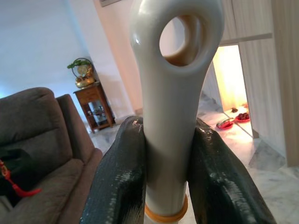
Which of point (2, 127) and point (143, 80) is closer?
point (143, 80)

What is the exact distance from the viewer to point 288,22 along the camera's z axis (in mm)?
877

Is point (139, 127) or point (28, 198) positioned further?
point (28, 198)

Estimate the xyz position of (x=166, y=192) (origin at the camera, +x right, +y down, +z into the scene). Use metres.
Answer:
(0.006, 0.036, 0.085)

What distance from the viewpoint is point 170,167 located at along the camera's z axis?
7.6cm

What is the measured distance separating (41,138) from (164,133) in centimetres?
95.3

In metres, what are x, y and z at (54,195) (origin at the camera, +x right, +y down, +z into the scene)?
(-0.409, 0.353, 0.795)

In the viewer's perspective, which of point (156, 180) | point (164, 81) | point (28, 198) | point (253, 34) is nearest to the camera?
point (164, 81)

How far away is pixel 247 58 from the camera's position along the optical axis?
1.220 metres

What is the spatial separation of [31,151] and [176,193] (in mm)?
948

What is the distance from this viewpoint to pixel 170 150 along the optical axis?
0.072 m

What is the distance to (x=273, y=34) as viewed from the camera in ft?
2.957

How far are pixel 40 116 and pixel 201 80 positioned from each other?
0.950 m

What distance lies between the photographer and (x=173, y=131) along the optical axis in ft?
0.224

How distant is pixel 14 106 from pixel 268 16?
4.088ft

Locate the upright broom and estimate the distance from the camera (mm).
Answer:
(172, 94), 62 mm

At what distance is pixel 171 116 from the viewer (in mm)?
65

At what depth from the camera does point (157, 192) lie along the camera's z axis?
0.085 metres
